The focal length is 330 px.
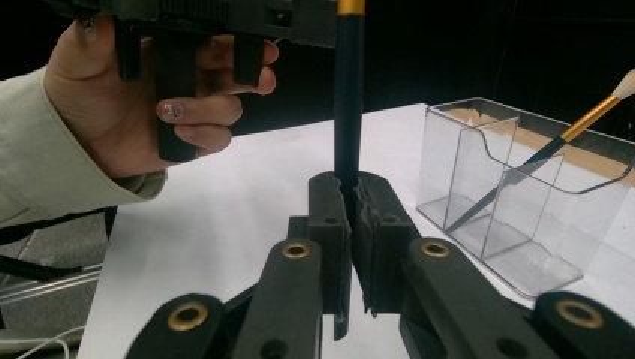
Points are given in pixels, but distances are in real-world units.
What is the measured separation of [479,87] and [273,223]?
50.44 inches

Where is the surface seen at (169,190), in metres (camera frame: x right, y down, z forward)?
(-0.168, 0.012, 0.373)

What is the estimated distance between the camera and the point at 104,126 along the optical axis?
21.5 cm

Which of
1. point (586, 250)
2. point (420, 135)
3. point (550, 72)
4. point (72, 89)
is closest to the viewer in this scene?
point (72, 89)

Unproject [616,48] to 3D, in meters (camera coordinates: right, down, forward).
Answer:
(1.023, -0.451, 1.103)

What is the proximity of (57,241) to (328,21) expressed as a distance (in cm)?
178.3

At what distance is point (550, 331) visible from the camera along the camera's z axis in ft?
0.159

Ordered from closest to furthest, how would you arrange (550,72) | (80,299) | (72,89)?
(72,89)
(80,299)
(550,72)

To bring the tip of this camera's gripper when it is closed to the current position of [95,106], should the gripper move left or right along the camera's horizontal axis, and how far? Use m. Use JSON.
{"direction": "left", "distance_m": 0.148}

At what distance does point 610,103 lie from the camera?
20.2 centimetres

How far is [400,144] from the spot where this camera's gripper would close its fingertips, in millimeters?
366

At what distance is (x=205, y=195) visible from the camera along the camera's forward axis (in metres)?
0.360

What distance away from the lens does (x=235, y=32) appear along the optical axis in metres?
0.182

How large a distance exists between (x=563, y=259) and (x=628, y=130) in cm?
163.7

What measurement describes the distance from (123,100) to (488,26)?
134.6cm

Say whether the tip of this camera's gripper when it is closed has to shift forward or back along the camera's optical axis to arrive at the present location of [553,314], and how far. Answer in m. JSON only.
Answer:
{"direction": "back", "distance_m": 0.063}

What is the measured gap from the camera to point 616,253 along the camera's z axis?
25.4 centimetres

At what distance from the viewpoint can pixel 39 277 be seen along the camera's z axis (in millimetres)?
1194

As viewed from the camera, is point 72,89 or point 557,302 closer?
point 557,302

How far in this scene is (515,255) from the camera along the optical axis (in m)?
0.219

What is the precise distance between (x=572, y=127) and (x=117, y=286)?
0.348m

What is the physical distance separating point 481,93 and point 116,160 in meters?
1.401

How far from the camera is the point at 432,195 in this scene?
0.290 meters

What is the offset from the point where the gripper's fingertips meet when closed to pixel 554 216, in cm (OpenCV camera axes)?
(13.1, 1.3, 7.6)

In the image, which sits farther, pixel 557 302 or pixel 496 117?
pixel 496 117

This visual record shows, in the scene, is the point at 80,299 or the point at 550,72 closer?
the point at 80,299

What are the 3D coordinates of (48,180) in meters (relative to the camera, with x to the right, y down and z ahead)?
(-0.180, 0.000, 0.217)
